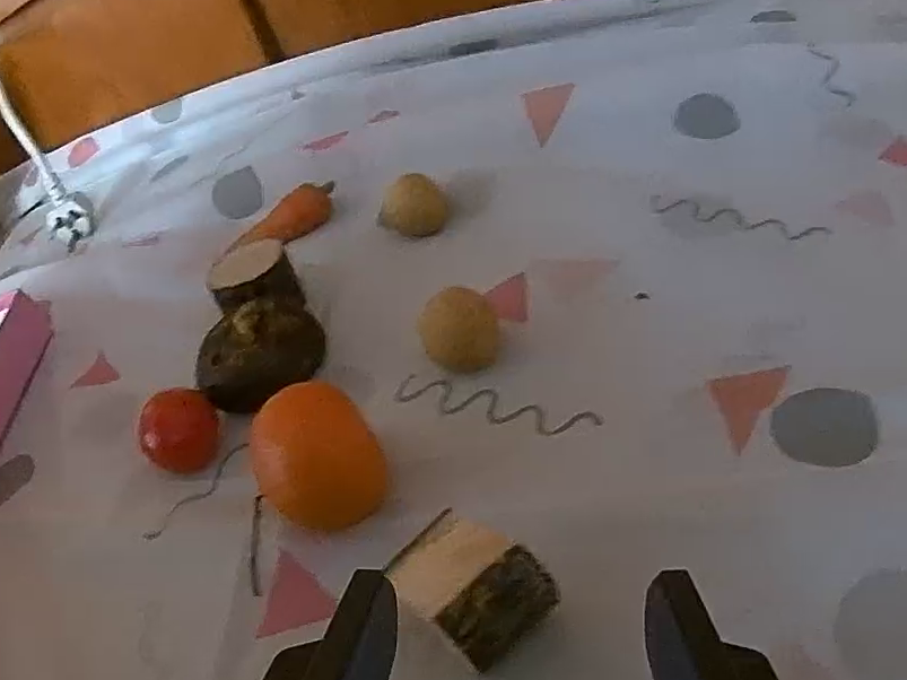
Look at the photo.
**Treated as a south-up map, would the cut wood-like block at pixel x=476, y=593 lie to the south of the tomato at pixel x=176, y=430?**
No.

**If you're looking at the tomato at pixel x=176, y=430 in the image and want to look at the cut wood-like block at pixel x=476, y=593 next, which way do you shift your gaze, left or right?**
Right.

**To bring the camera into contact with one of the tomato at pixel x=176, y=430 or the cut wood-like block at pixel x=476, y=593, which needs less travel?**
The cut wood-like block.

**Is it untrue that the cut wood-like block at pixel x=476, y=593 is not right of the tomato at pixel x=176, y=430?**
Yes.

